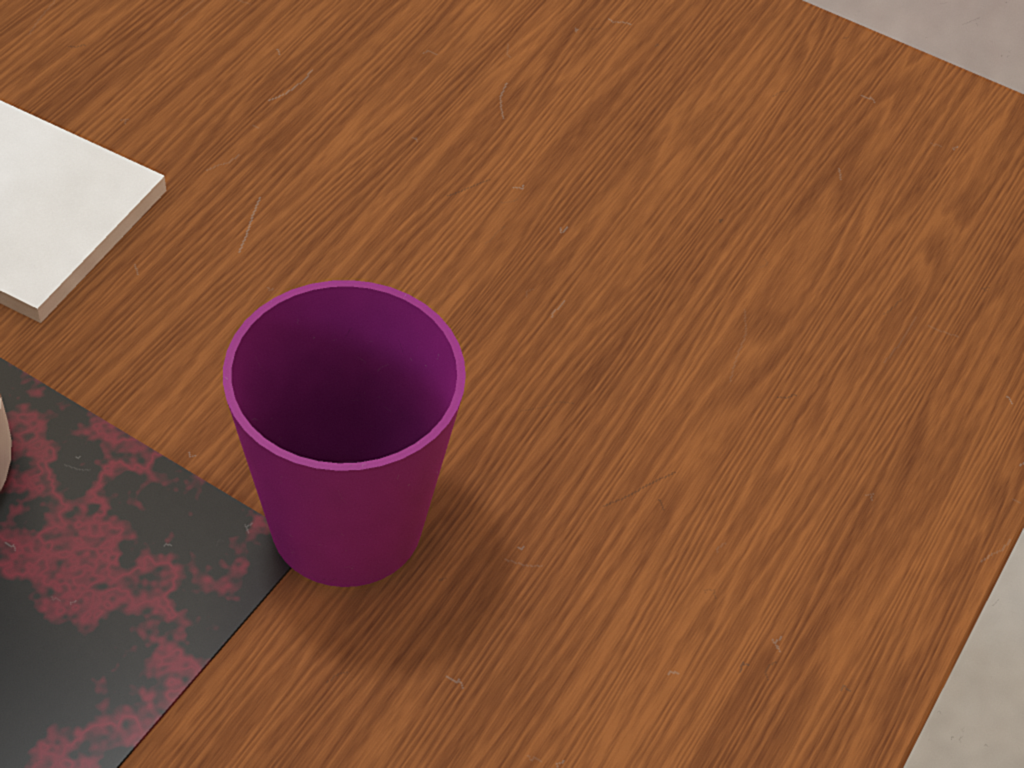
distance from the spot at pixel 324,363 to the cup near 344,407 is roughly 0.026 meters
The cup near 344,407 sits 0.695 meters from the camera.
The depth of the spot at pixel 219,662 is 0.664 meters.
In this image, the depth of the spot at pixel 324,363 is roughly 0.676 meters.
